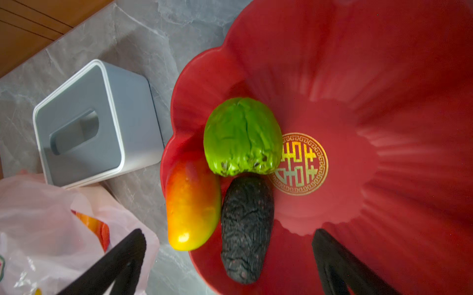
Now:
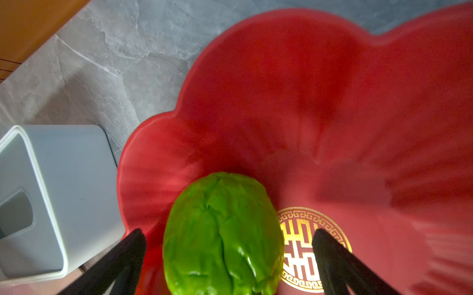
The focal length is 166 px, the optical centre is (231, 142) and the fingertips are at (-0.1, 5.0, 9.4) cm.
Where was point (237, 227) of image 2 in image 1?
[256, 116]
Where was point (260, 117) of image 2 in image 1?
[275, 63]
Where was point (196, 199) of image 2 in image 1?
[230, 102]
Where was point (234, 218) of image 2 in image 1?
[254, 111]
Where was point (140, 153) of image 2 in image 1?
[191, 79]
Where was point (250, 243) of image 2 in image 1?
[263, 126]
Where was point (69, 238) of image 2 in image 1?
[127, 144]
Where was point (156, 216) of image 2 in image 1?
[193, 130]
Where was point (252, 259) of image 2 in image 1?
[263, 134]
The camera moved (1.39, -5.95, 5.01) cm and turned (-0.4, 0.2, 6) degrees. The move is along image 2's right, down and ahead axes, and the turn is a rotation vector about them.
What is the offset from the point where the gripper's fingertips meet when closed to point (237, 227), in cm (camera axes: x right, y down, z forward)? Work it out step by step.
Match in image 1: (256, 116)
Lens distortion: small
Without the rotation = (256, 116) rotated by (0.4, -0.2, -6) degrees = (253, 112)
Shift in y = 112 - 227 = -115 px
Pixels from centre = 112 - 142 = -30 px
Depth = (focal length * move down - pixels from centre * move ahead) / shift = (166 * (-5.95) - (-30) * 5.01) / (-115) = (-987.7 - (-150.3)) / (-115) = -837.4 / (-115) = 7.3 cm
Right of the camera ≈ 0.3 cm
Down from the camera ≈ 3.5 cm
Offset = (right, down, depth) - fingertips = (0.3, 3.5, 7.3) - (-0.1, 5.0, 9.4) = (0.4, -1.5, -2.1) cm
Would the fingertips close on that exact spot? no
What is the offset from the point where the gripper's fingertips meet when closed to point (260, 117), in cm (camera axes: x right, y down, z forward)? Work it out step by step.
Match in image 1: (275, 63)
Lens distortion: small, but non-square pixels can throw off triangulation
Estimated depth ≈ 10.2 cm
Right of the camera = (x - centre x) * depth / focal length = (260 - 231) * 10.2 / 166 = 1.8 cm
Down from the camera = (y - centre y) * depth / focal length = (117 - 142) * 10.2 / 166 = -1.5 cm
Offset = (right, down, depth) - fingertips = (1.8, -1.5, 10.2) - (-0.1, 5.0, 9.4) = (1.9, -6.5, 0.8) cm
Would the fingertips close on that exact spot? no
